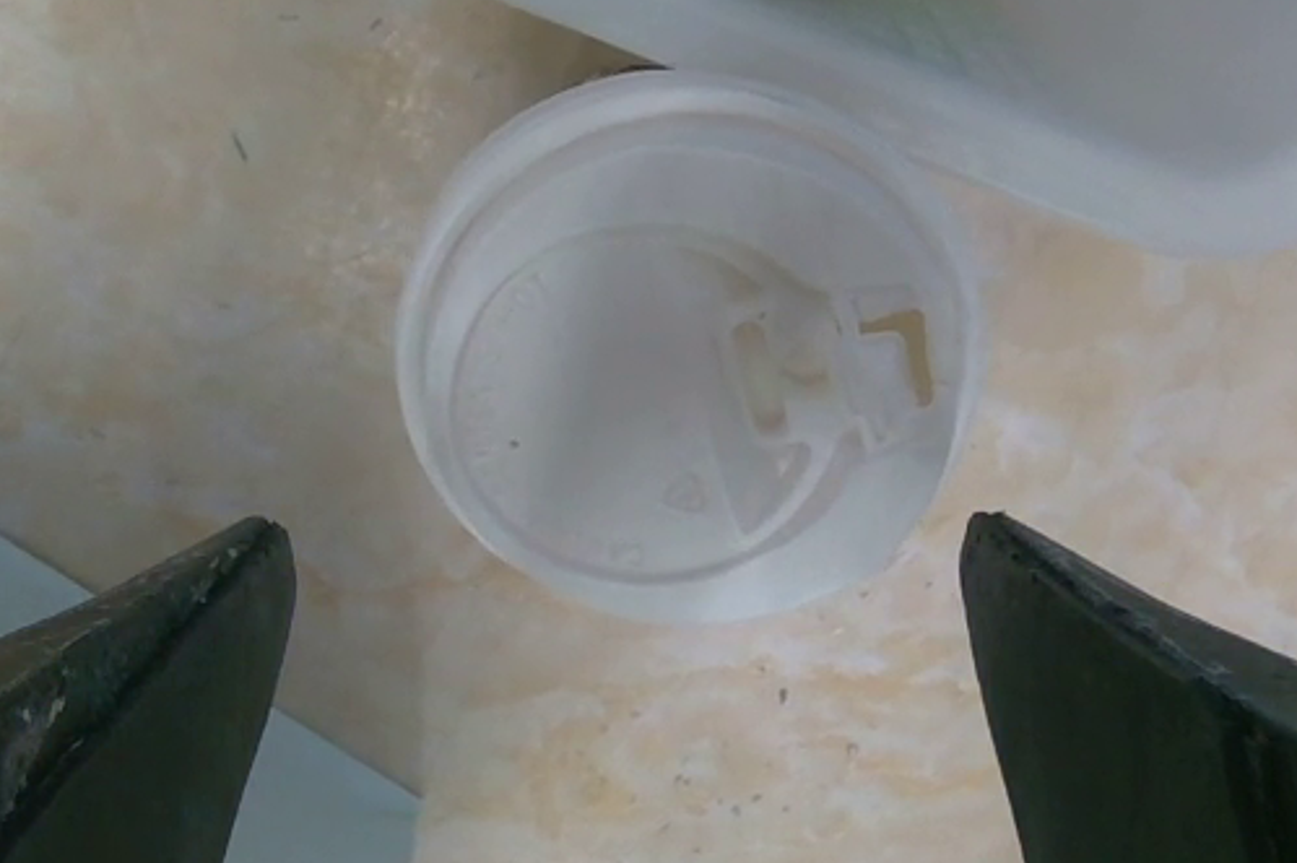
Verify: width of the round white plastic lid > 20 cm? no
